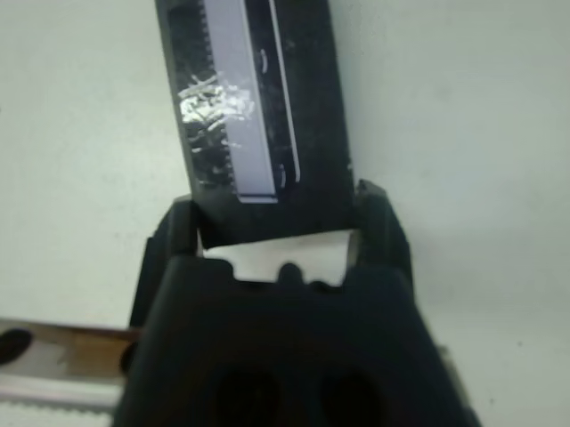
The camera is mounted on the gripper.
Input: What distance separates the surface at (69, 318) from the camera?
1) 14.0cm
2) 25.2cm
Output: 1)
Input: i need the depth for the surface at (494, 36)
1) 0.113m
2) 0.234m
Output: 1)
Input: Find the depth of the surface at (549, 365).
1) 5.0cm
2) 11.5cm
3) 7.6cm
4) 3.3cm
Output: 2)
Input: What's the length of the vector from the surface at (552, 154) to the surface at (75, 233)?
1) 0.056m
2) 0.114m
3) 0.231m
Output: 3)
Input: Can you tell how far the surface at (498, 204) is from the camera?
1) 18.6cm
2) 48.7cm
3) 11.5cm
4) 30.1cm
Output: 3)
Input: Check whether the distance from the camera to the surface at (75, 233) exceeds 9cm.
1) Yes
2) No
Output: 1)
